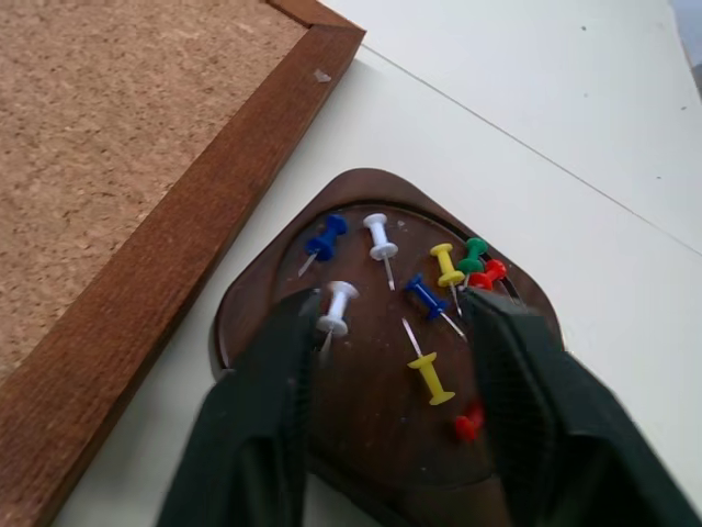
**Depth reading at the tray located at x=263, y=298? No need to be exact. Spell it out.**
ten centimetres

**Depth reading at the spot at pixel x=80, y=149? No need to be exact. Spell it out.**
ten centimetres

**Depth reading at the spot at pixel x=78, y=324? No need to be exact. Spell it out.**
nine centimetres

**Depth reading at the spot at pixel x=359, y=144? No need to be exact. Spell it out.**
sixteen centimetres

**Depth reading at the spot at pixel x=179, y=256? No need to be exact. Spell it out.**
ten centimetres

